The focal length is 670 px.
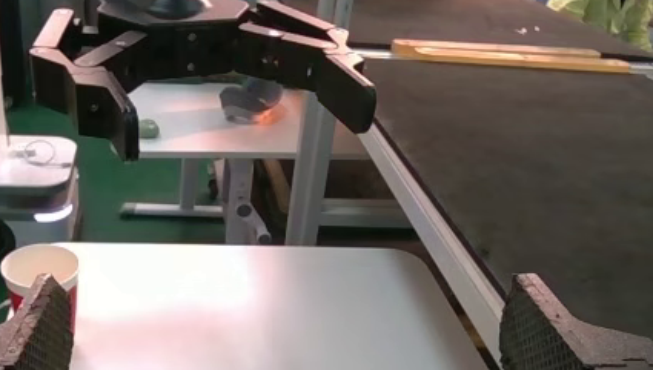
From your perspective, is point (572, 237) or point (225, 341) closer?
point (572, 237)

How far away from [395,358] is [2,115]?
1.927 metres

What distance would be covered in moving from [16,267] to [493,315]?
49.6 centimetres

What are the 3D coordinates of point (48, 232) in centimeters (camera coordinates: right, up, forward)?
(-95.3, -16.0, 219.4)

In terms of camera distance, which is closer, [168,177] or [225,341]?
[225,341]

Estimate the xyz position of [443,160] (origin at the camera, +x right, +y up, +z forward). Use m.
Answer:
(0.128, 0.026, 0.784)

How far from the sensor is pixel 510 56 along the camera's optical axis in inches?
48.58

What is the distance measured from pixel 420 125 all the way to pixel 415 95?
12.5 centimetres

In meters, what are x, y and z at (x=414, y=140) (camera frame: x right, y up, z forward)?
(0.102, 0.051, 0.834)

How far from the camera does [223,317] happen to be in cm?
81.1

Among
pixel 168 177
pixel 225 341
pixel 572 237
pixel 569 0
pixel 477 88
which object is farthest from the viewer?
pixel 569 0

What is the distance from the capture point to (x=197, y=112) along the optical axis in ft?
5.100

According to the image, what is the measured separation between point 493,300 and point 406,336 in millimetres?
277

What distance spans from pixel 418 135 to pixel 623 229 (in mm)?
262

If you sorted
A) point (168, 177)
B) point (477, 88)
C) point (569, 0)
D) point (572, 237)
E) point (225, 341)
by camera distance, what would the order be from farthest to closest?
point (569, 0) → point (168, 177) → point (477, 88) → point (225, 341) → point (572, 237)

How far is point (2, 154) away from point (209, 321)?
1742 millimetres

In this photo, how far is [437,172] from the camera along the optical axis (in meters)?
0.751

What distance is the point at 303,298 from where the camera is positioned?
863 millimetres

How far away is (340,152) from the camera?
137.8 centimetres

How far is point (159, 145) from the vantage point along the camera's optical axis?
1.390m

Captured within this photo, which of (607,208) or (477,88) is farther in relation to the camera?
(477,88)

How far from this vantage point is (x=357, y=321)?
83.1 centimetres

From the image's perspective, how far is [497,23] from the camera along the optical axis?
1504 mm
